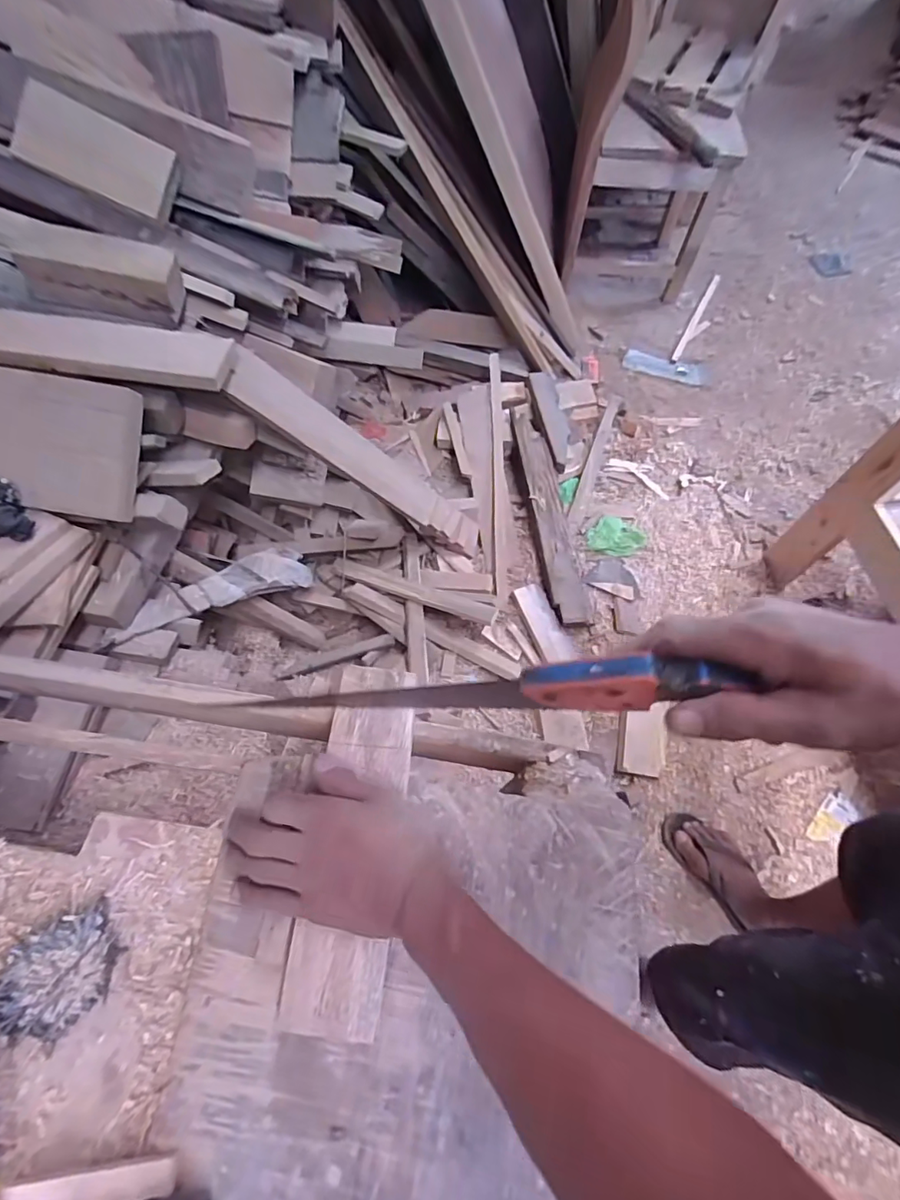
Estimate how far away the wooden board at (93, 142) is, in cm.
82.6
